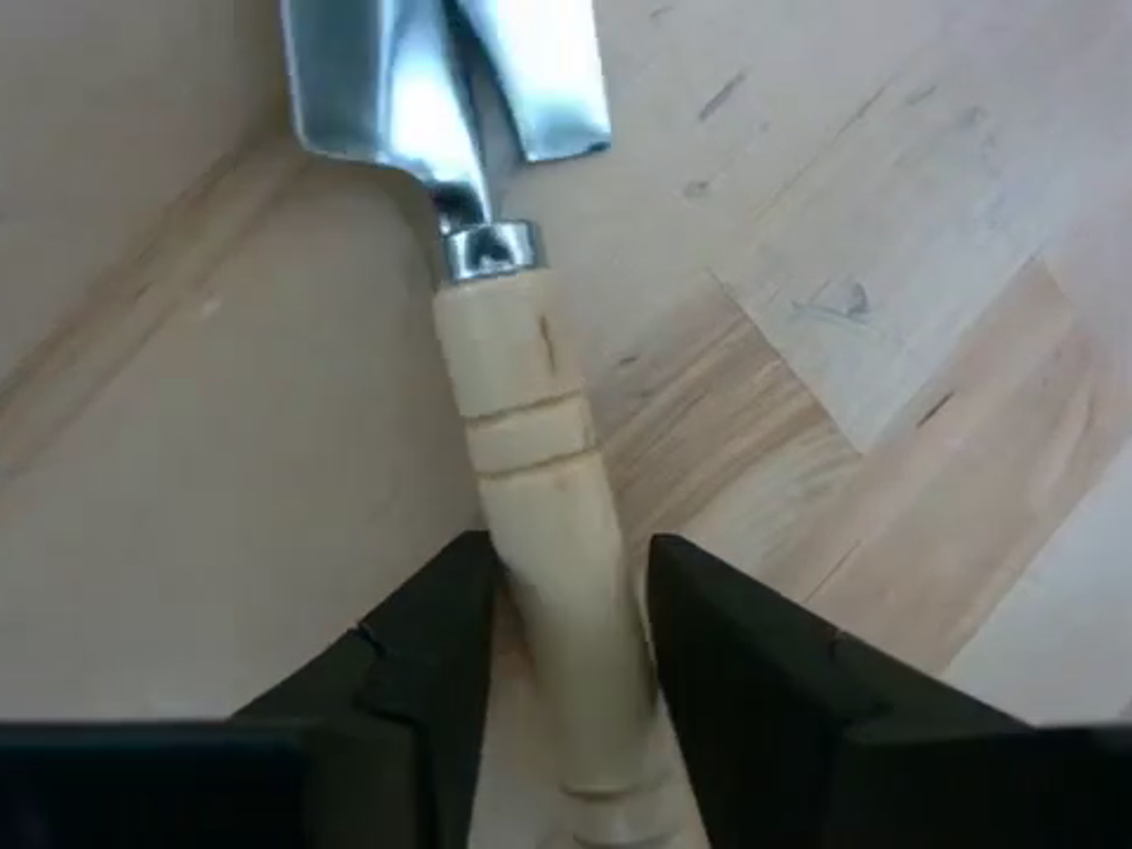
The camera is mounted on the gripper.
Which image half, left or right, should the arm drop a lid in so it shares a side with the metal trowel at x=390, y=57? left
Between saying the metal trowel is on the photo's right and saying it is on the photo's left, which is the mistake, the first or the second? the first
